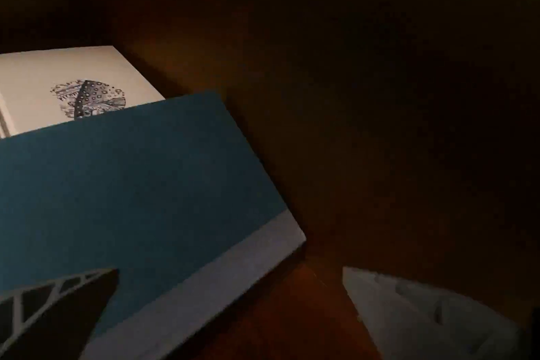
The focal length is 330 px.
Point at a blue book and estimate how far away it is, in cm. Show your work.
Location: (157, 192)
Endpoints: (43, 128), (173, 349)
Apparent size = √((173 - 43)² + (349 - 128)²) = 256 px
True size ≈ 16.4 cm
Distance from the camera = focal length · true size / apparent size = 330 · 16.4 / 256 = 21.1 cm
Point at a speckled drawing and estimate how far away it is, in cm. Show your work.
Location: (81, 98)
Endpoints: (59, 102), (121, 90)
Apparent size = √((121 - 59)² + (102 - 90)²) = 63 px
True size ≈ 6.3 cm
Distance from the camera = focal length · true size / apparent size = 330 · 6.3 / 63 = 33.0 cm
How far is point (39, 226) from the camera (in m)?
0.184
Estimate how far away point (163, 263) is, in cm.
21.4
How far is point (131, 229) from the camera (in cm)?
21.2
